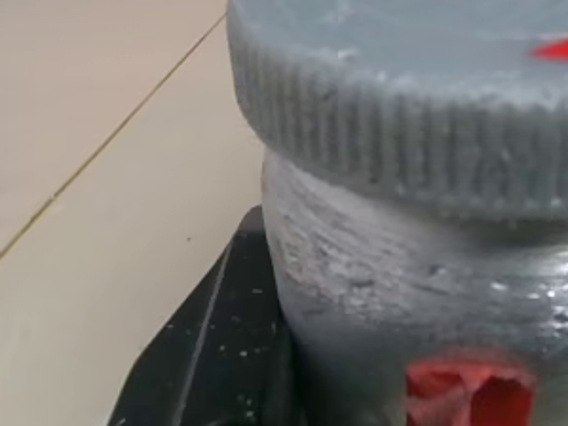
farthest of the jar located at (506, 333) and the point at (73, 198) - the point at (73, 198)
